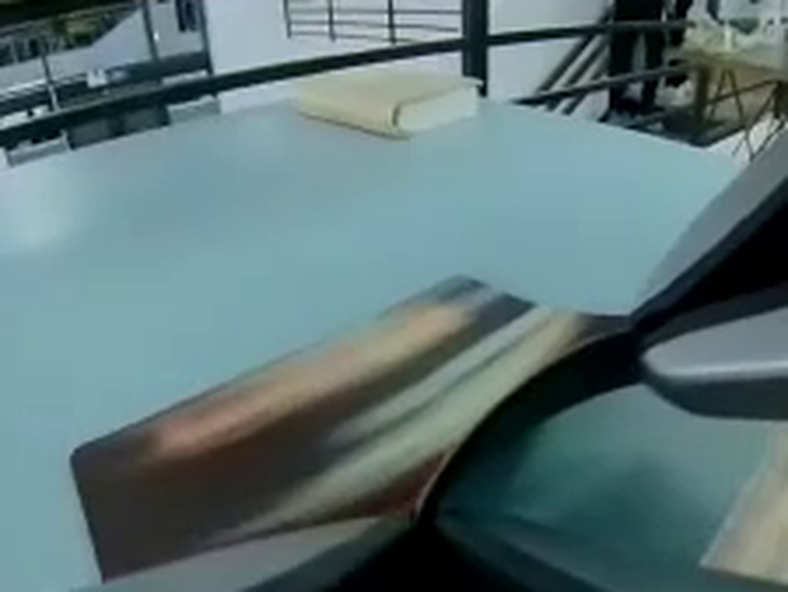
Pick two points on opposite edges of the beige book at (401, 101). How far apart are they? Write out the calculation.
Real span ≈ 24.3 cm
Edges: (295, 101), (478, 101)
Span in pixels = 478 - 295 = 183 px
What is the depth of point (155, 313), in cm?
29.4
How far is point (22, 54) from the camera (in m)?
5.693
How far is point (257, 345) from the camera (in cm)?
26.7
